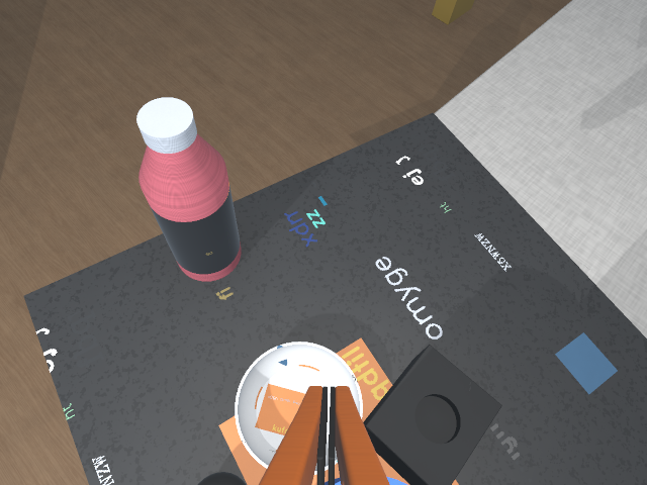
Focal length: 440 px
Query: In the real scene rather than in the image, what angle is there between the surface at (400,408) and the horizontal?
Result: 0°
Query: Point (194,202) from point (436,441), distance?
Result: 0.222 m
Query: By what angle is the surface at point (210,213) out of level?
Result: 90°
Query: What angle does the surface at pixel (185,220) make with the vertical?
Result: 0°
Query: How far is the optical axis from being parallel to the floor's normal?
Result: 29°
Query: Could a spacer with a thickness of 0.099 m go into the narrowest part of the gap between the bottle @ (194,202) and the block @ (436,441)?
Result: yes
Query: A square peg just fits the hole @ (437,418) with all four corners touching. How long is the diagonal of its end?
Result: 0.031 m
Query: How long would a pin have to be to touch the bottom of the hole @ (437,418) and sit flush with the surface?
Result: 0.008 m
